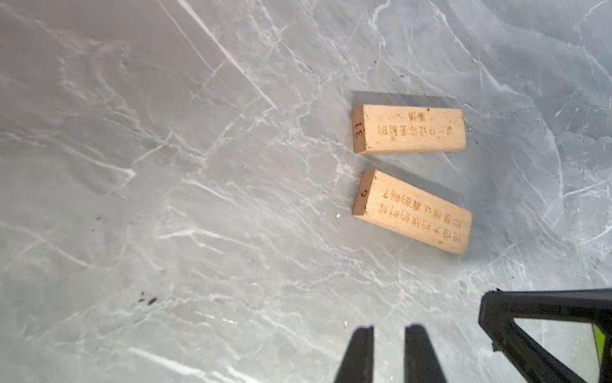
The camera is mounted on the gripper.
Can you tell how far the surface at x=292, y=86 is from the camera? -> around 22.4cm
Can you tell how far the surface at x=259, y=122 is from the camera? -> around 21.7cm
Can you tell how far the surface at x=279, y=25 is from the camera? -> around 22.2cm
